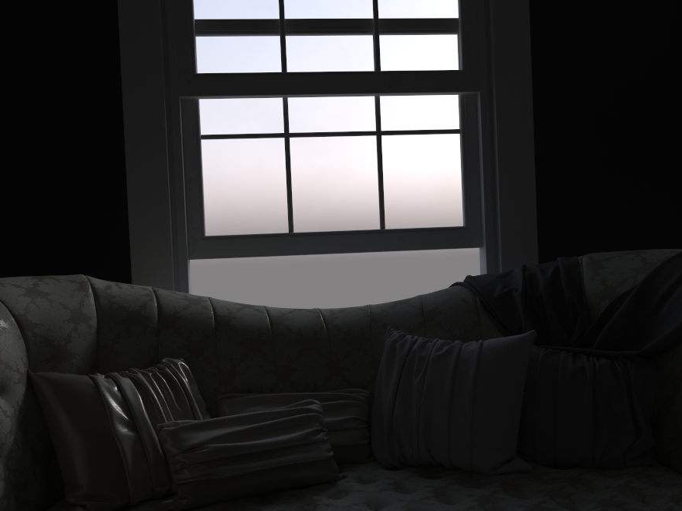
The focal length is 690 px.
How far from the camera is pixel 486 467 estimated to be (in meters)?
2.12

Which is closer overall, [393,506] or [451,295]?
[393,506]

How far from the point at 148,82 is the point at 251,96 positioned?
445 mm

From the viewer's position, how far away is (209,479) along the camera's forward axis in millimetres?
1944

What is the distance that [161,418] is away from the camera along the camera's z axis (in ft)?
6.94

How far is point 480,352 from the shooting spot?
2.28 meters

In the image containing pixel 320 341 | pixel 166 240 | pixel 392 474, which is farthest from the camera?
pixel 166 240

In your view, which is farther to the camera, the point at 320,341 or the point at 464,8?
the point at 464,8

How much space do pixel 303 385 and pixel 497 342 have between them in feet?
2.35

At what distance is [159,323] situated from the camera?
247 cm

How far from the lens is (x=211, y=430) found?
2052 millimetres

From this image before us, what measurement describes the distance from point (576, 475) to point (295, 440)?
0.86 m

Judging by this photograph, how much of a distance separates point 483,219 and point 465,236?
11 centimetres

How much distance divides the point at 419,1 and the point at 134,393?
2174mm

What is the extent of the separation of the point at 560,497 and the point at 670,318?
738 millimetres

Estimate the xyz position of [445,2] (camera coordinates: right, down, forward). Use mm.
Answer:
(483, -1167, 3233)

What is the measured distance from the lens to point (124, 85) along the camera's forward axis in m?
3.01

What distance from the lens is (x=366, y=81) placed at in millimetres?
3161

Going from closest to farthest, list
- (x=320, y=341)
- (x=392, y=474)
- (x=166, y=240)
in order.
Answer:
(x=392, y=474), (x=320, y=341), (x=166, y=240)

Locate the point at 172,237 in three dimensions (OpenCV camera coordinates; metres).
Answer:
(-0.74, -0.08, 3.06)

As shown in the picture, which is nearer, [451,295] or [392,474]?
[392,474]

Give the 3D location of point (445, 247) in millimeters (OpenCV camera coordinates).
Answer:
(491, -36, 3242)

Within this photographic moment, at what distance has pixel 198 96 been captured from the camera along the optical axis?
308 centimetres
